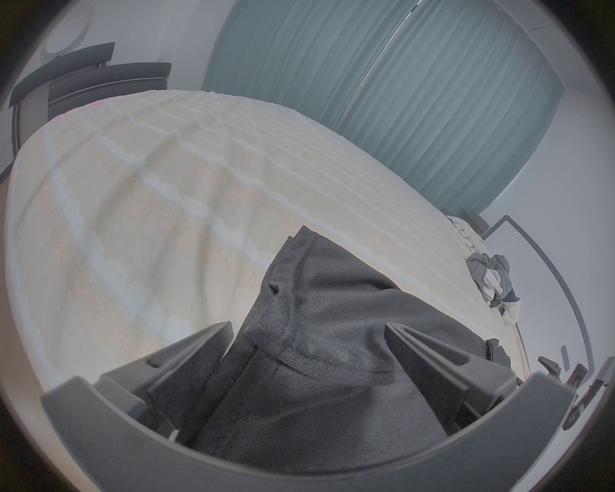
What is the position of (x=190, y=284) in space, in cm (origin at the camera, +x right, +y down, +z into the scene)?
(-6.5, 2.1, 8.0)

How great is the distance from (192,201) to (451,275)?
0.481 m

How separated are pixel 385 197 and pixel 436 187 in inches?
56.12

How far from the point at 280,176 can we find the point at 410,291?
21.7 centimetres

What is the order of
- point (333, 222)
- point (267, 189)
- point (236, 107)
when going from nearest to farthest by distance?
point (267, 189) → point (333, 222) → point (236, 107)

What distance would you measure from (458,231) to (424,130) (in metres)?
0.881

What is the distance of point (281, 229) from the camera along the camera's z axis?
0.145m

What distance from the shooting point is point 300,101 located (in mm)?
1191

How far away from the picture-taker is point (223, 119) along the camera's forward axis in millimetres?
263

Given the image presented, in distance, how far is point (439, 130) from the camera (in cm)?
98.2

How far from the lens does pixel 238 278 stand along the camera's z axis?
0.321ft

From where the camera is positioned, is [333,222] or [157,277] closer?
[157,277]

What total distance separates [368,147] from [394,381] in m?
1.620

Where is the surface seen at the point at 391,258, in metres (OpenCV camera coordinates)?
(0.112, 0.017, 0.207)

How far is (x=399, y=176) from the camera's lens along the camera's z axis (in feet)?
4.414

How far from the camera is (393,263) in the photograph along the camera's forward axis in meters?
0.200

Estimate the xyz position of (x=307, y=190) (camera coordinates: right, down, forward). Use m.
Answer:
(0.000, -0.074, 0.214)

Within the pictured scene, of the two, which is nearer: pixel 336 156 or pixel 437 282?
pixel 437 282

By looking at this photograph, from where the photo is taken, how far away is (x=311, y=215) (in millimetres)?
181

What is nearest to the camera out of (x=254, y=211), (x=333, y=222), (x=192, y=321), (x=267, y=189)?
(x=192, y=321)

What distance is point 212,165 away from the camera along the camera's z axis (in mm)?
155

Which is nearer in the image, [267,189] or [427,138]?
[267,189]

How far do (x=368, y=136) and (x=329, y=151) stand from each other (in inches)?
45.01
